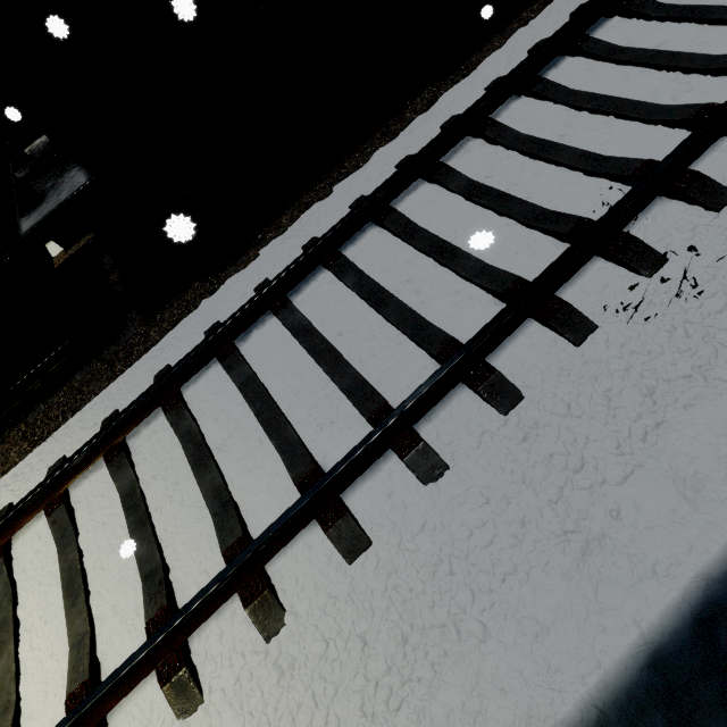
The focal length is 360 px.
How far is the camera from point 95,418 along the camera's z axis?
4.33m

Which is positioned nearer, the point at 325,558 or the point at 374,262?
the point at 325,558

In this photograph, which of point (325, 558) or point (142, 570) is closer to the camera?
point (325, 558)

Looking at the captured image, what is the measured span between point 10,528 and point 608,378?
5652 millimetres

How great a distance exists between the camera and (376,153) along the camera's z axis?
4.96m

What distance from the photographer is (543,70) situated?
4328 millimetres

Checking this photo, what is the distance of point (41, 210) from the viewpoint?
3812 mm

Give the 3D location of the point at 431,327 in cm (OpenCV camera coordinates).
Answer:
(59, -31, 316)

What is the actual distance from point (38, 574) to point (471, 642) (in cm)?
401

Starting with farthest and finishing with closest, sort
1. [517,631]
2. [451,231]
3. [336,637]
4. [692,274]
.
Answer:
[451,231]
[692,274]
[336,637]
[517,631]

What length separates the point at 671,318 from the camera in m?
2.60

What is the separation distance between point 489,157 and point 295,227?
247 centimetres

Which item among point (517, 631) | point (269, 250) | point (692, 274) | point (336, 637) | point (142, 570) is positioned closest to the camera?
point (517, 631)

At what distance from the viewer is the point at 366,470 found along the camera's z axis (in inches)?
111

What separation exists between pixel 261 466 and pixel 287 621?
3.88 ft

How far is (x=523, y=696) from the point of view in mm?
2045

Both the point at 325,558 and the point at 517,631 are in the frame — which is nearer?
the point at 517,631

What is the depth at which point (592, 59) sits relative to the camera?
412cm

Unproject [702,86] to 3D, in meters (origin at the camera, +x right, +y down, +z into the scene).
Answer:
(3.19, -2.60, 3.42)

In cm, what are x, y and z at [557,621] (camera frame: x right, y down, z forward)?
(114, 152, 214)

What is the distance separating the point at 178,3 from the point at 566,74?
4.03 metres

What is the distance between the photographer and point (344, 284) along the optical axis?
3814mm

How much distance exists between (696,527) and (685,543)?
12 cm
